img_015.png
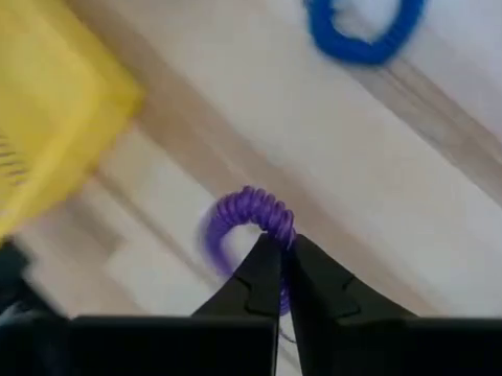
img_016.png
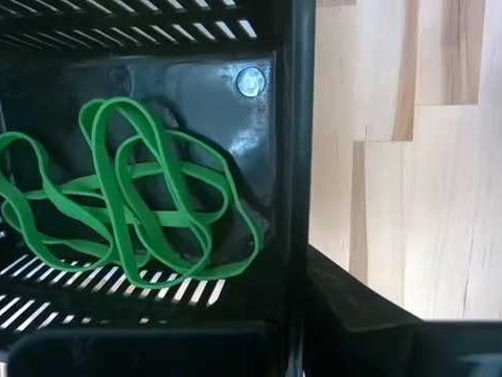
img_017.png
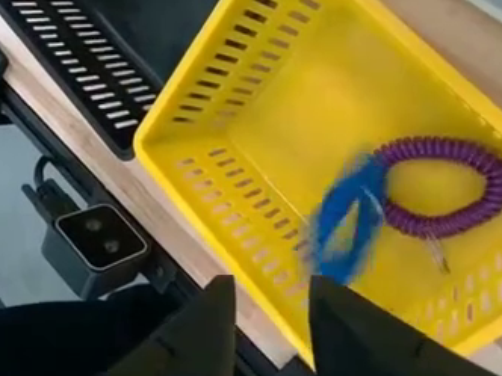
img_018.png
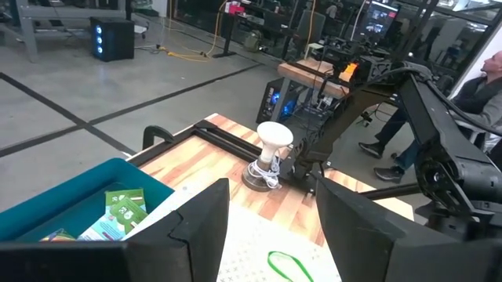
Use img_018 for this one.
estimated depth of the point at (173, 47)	183 in.
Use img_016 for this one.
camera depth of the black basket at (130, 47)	9 in.
